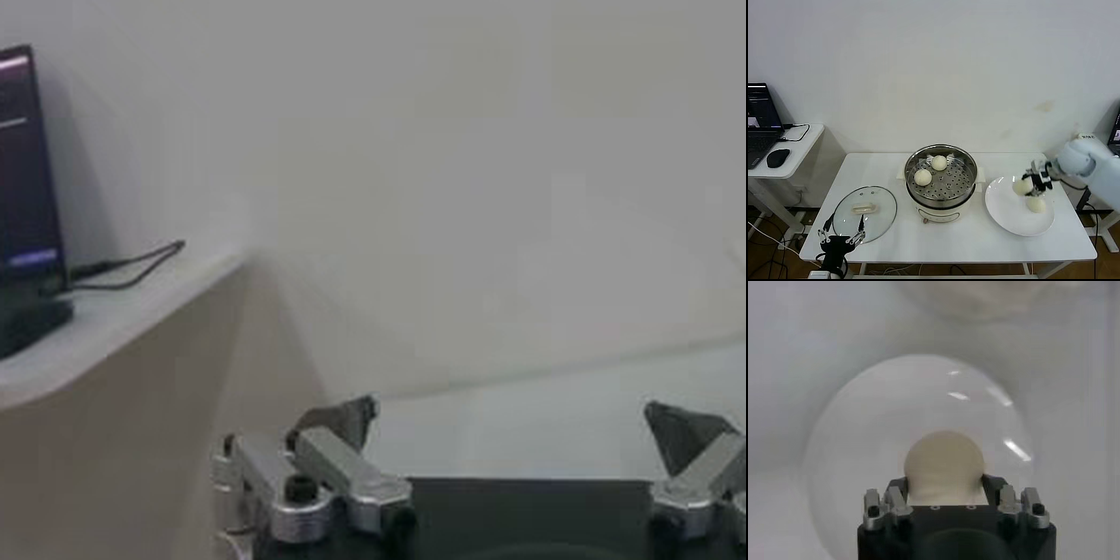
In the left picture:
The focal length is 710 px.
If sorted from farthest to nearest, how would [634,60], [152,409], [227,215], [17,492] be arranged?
[17,492] > [152,409] > [227,215] > [634,60]

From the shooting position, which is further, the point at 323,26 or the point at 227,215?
the point at 227,215

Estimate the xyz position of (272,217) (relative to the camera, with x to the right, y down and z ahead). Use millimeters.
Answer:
(-105, -69, 787)

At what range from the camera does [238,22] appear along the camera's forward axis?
2.418 feet

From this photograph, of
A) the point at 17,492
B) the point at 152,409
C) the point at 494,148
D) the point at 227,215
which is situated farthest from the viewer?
the point at 17,492

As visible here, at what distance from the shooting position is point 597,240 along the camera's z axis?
27.82 inches

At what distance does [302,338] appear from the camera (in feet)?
2.682

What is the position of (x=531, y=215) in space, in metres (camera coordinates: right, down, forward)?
(0.165, -0.068, 0.716)

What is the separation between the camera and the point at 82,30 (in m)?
0.783

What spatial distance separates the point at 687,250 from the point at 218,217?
0.503 m

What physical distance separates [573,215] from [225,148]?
377mm

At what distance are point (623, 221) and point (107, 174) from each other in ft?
1.843

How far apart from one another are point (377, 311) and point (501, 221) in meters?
0.171

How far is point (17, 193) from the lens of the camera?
0.798 metres

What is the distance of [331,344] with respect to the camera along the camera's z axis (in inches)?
31.94

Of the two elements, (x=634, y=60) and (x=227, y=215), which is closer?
(x=634, y=60)

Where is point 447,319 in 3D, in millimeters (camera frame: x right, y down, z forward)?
(83, 43, 769)

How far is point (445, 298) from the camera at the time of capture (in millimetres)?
764

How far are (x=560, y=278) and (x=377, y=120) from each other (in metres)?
0.254

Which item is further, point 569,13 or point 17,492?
point 17,492

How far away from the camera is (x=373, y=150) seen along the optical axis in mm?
739

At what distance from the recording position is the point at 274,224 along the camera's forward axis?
2.588 feet

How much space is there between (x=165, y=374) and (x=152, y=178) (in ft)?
0.753
